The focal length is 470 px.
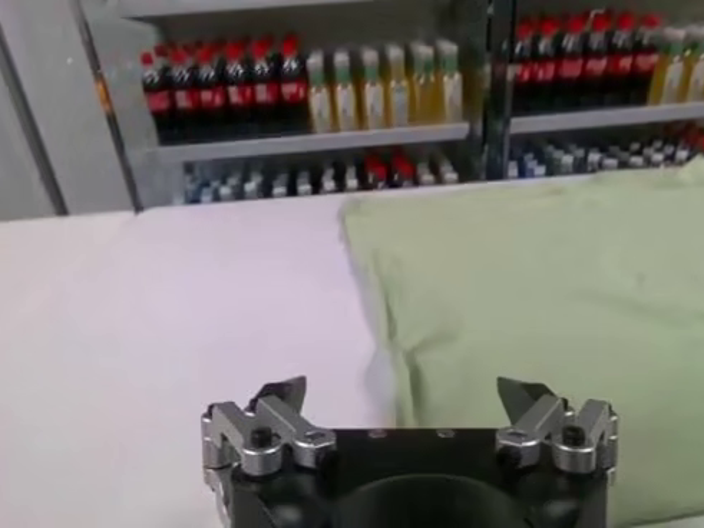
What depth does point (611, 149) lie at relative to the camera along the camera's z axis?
1.482 m

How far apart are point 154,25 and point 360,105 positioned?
0.737 metres

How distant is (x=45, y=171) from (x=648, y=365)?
225.2cm

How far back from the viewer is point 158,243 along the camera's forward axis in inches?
22.78

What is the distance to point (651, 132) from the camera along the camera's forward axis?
1552mm

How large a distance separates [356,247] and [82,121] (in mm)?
1825

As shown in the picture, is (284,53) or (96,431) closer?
(96,431)

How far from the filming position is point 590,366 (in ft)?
1.122

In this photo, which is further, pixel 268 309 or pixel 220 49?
pixel 220 49

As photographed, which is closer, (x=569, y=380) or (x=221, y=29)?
(x=569, y=380)

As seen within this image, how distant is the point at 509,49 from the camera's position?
1.142m

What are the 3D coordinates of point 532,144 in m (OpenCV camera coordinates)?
(0.607, -0.401, 1.545)

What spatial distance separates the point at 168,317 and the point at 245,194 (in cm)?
99.8

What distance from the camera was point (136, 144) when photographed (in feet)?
4.353

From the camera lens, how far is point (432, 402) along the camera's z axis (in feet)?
1.070

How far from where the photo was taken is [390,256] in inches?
19.97

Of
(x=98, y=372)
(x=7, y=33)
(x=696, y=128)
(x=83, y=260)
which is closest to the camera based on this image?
(x=98, y=372)

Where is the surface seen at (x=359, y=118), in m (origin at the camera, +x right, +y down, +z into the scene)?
(0.022, -0.407, 1.317)

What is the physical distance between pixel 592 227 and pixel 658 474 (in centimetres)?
32.2

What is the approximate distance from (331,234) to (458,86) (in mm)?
907

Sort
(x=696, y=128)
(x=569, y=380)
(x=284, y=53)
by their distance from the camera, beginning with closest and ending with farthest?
(x=569, y=380), (x=284, y=53), (x=696, y=128)

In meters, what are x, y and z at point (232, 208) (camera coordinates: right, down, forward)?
(-0.161, -0.075, 0.651)

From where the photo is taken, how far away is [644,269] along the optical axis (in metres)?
0.444
